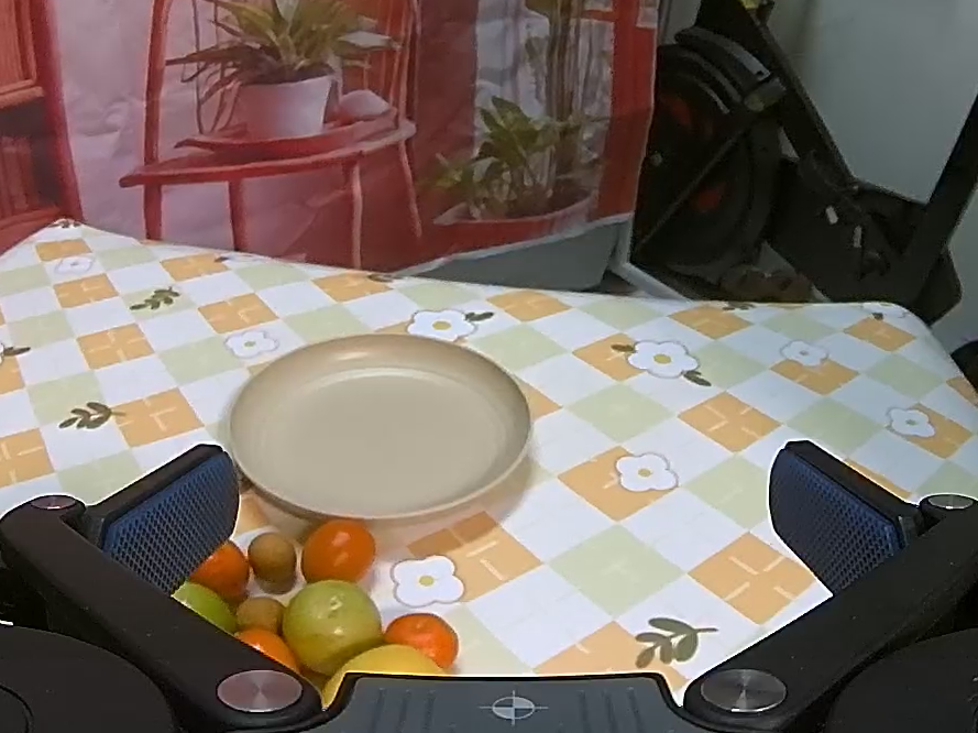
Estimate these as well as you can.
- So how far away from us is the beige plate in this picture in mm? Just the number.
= 538
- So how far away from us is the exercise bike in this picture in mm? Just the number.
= 1496
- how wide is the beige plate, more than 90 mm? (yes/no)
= yes
